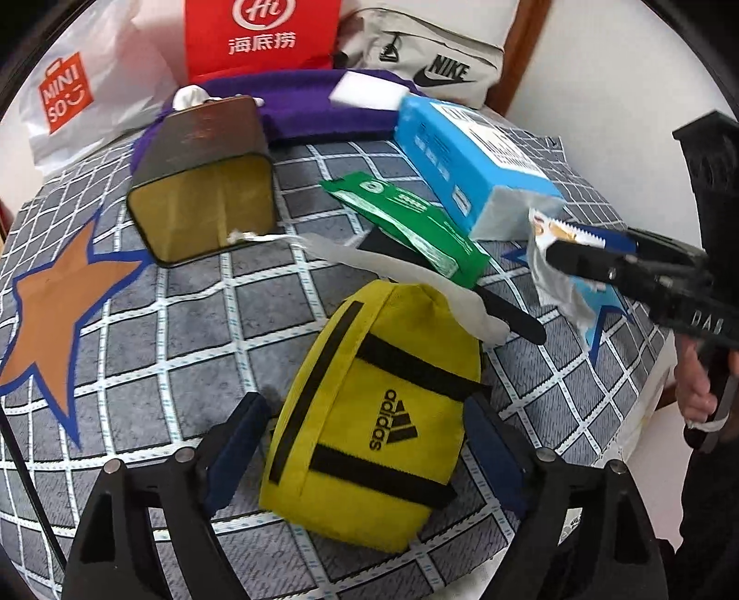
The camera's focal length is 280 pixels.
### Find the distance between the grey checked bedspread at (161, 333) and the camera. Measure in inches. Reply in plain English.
It's about 4.7 inches away.

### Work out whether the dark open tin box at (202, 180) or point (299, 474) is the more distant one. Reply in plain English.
Looks like the dark open tin box at (202, 180).

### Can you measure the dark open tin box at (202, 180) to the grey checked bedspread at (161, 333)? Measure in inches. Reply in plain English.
Around 3.1 inches.

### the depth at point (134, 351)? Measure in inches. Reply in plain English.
Point (134, 351) sits about 4.4 inches away.

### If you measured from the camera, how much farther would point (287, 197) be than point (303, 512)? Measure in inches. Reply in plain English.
The gap is 4.0 inches.

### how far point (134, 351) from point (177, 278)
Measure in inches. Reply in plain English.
Estimated: 2.0 inches.

